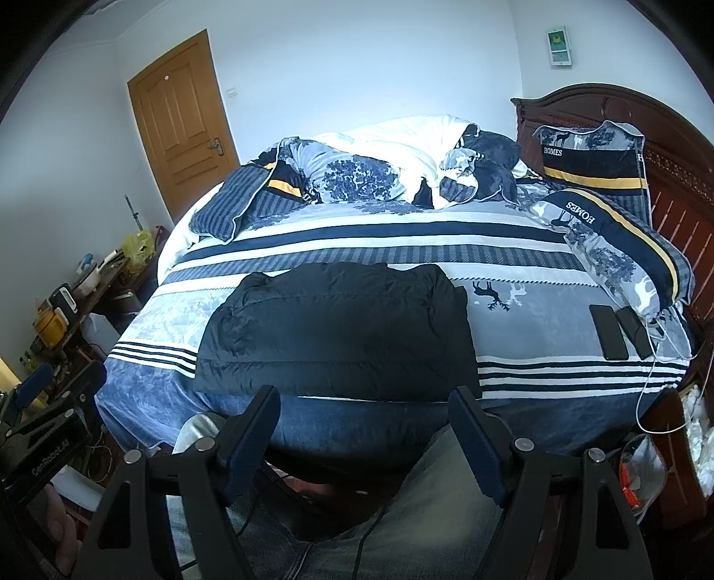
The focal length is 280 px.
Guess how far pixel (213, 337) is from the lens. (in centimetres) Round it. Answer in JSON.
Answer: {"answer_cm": 50}
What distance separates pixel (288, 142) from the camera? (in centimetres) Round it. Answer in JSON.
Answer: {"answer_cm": 115}
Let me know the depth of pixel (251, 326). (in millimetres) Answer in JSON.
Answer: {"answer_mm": 491}
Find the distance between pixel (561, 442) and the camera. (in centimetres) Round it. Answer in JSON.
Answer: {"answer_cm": 39}
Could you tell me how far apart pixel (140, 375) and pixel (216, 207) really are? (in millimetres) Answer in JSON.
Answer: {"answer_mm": 856}
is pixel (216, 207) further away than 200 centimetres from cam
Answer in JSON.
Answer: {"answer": false}
